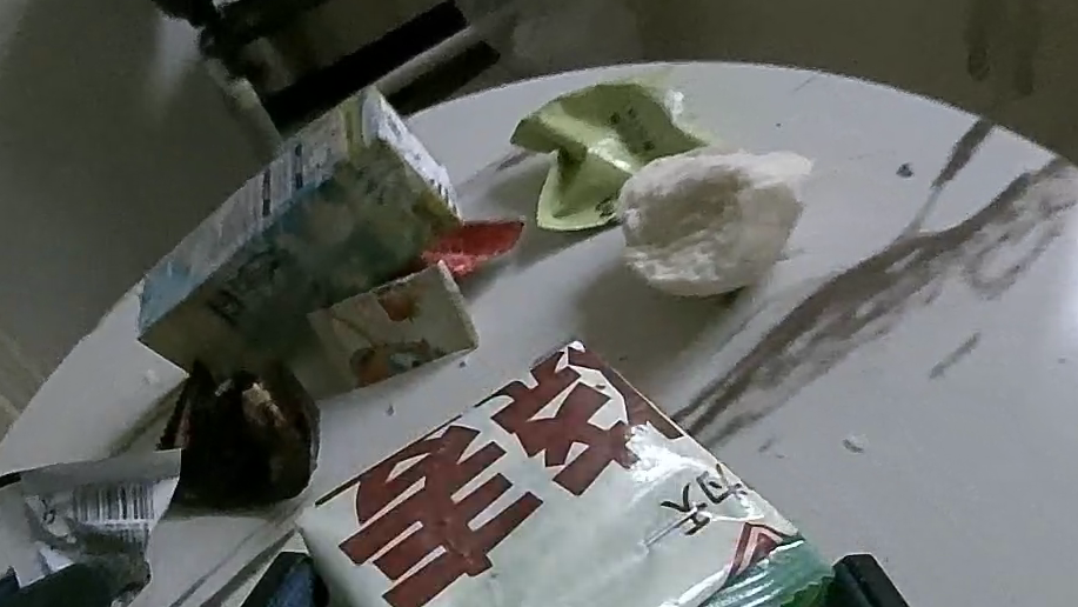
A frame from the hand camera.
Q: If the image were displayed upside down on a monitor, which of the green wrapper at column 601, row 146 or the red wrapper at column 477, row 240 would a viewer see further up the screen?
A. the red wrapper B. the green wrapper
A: A. the red wrapper
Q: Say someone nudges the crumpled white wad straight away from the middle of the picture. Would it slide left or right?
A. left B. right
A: B. right
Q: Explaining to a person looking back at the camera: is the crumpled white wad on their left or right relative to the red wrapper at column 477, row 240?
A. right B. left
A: B. left
